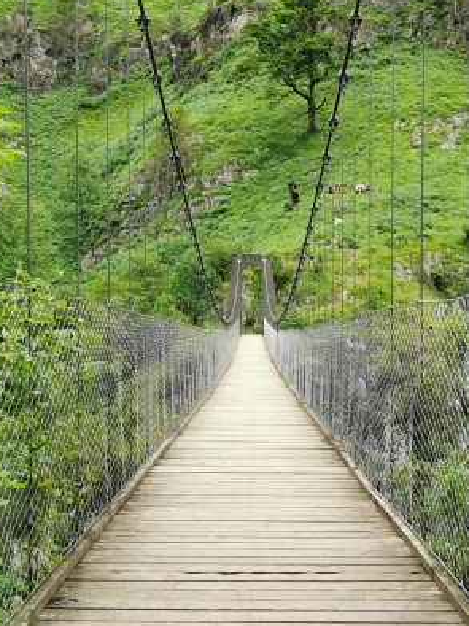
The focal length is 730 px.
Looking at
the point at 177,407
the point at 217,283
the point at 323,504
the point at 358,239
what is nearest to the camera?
the point at 323,504

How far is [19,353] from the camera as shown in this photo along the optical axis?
255 centimetres

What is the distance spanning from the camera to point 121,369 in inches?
175

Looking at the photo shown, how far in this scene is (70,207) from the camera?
106 ft

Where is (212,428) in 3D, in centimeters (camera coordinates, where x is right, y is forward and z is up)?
(-23, 761, -121)

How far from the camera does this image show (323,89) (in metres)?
32.7

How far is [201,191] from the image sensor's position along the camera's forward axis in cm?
2965

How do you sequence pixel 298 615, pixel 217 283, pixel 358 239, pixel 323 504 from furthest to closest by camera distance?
pixel 217 283
pixel 358 239
pixel 323 504
pixel 298 615

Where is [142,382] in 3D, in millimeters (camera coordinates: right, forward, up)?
(-655, 5181, -496)

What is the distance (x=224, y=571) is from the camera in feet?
10.3

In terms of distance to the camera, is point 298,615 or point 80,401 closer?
point 298,615

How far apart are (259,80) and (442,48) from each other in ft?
26.8

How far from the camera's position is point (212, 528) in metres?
3.85

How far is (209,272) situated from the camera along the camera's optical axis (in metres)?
25.1

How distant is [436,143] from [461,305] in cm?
2440

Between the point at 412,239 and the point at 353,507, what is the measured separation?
1552cm

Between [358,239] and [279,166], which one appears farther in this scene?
[279,166]

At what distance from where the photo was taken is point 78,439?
345 centimetres

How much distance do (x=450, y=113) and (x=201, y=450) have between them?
78.3ft

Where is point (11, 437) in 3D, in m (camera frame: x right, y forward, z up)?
(-0.78, 2.55, -0.44)

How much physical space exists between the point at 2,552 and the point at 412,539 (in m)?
1.93

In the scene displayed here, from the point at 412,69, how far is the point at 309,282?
506 inches
